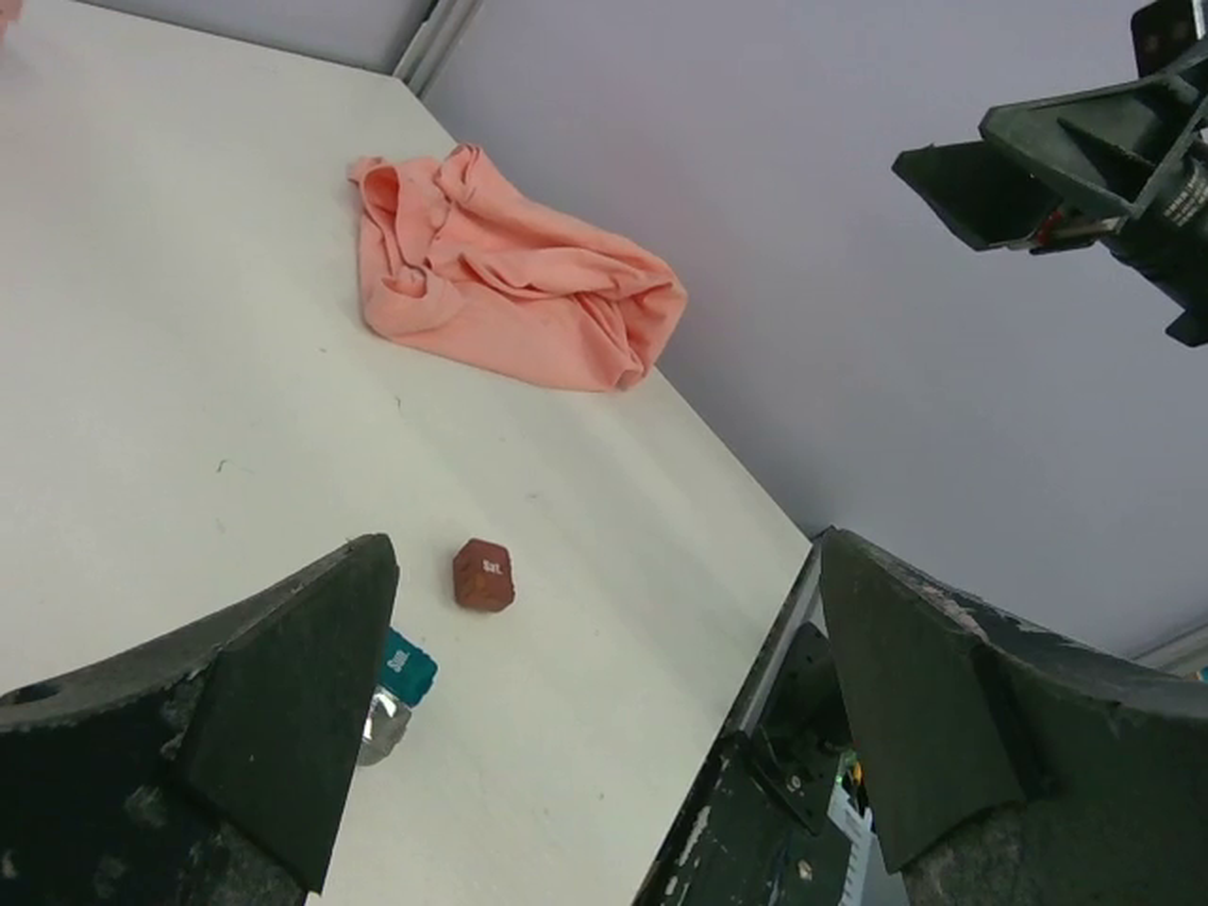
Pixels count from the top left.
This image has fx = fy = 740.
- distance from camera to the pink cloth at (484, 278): 60.6 centimeters
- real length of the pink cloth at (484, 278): 30.1 centimeters
